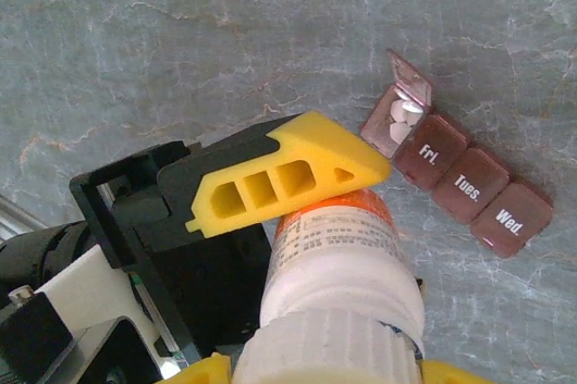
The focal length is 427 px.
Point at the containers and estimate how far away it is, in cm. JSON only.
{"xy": [472, 182], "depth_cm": 23.0}
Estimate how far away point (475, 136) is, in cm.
24.3
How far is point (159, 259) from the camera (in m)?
0.145
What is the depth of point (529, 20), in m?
0.211
